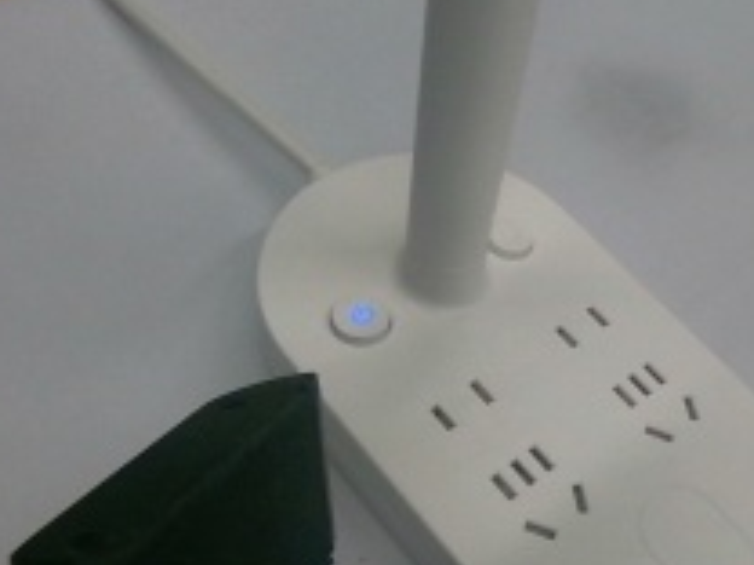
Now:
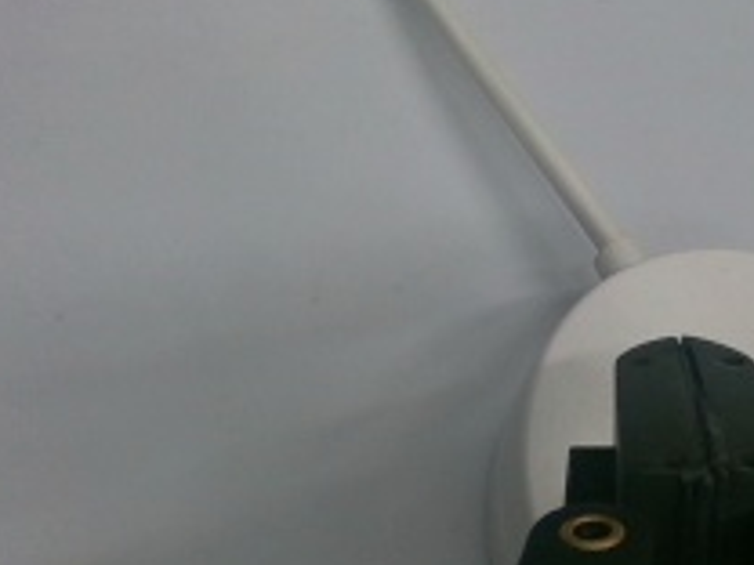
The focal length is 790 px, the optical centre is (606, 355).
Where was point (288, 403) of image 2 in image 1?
[119, 318]
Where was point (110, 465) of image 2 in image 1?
[11, 374]
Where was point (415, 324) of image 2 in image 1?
[197, 254]
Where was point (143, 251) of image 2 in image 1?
out of view
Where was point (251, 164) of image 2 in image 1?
[57, 178]
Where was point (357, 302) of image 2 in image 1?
[153, 249]
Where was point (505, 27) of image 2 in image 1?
[229, 41]
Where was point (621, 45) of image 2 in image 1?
[323, 33]
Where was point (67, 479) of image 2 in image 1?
out of view
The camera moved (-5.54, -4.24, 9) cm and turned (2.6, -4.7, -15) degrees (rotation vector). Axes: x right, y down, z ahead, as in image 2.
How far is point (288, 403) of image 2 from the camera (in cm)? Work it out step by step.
In image 1: (119, 318)
Lens distortion: small
With the camera's turn undone = (119, 318) rotated by (-2.6, 4.7, 15) degrees = (225, 244)
Disparity in y = 244 − 403 = -159 px
Pixels from centre = 244 − 355 = -111 px
Depth = (focal length × move down − pixels from centre × move ahead) / disparity = (790 × (-4.24) − (-111) × 9) / (-159) = (-3349.6 − (-999)) / (-159) = -2350.6 / (-159) = 14.8 cm
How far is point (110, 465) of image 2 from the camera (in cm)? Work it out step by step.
In image 1: (11, 374)
Lens distortion: small
With the camera's turn undone = (11, 374) rotated by (-2.6, 4.7, 15) degrees = (117, 270)
Disparity in y = 270 − 465 = -195 px
Pixels from centre = 270 − 355 = -85 px
Depth = (focal length × move down − pixels from centre × move ahead) / disparity = (790 × (-4.24) − (-85) × 9) / (-195) = (-3349.6 − (-765)) / (-195) = -2584.6 / (-195) = 13.3 cm
